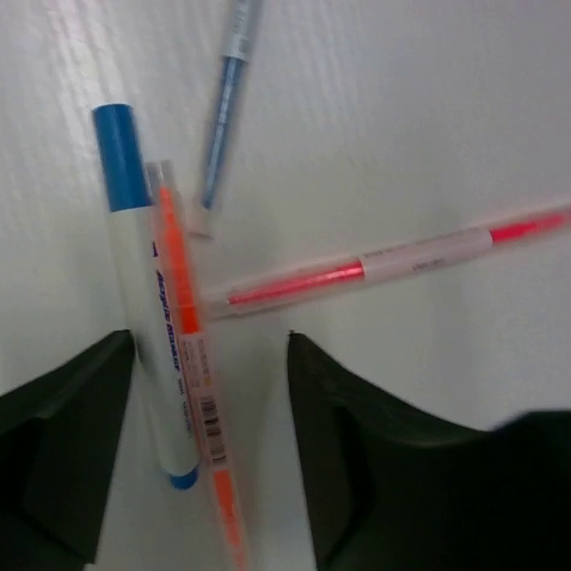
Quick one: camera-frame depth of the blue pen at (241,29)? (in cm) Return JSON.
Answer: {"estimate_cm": 14.1}
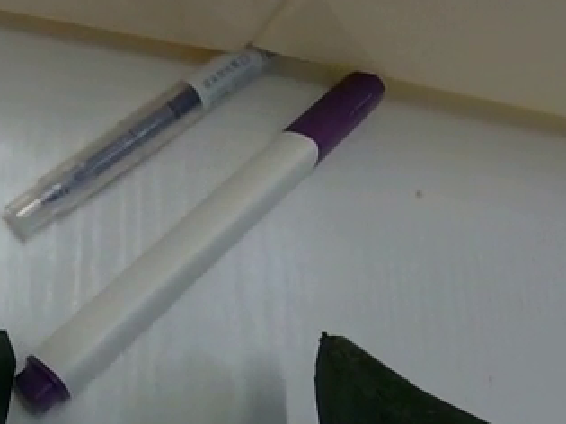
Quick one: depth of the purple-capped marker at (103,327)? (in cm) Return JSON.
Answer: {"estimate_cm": 16.0}
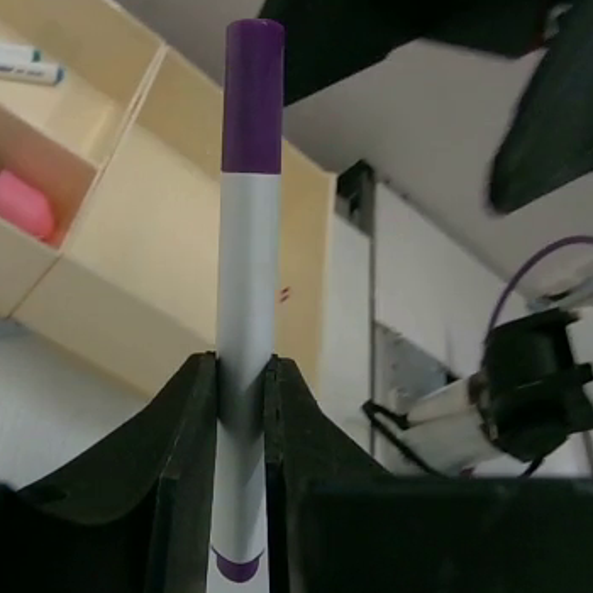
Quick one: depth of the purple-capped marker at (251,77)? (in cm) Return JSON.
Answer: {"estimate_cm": 13.6}
